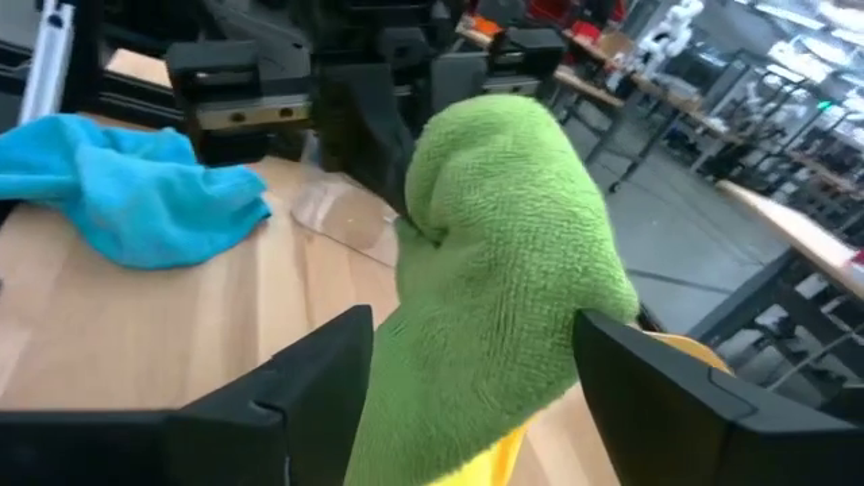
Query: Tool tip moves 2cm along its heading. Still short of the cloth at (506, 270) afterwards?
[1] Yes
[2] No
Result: [2] No
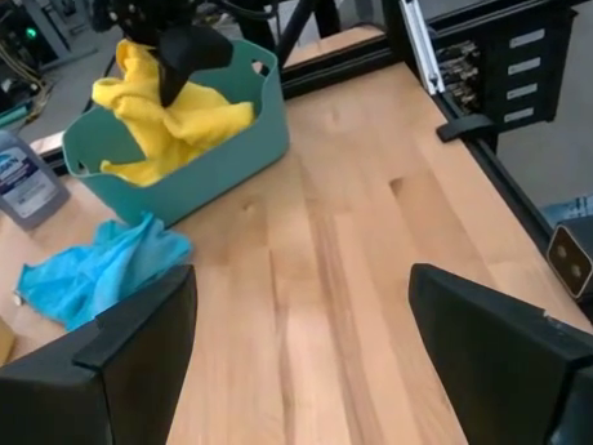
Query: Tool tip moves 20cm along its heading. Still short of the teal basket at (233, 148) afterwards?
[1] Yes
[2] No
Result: [1] Yes
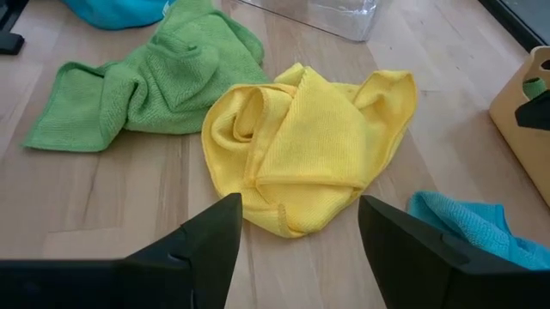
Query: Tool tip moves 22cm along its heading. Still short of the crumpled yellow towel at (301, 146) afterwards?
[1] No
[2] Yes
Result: [1] No
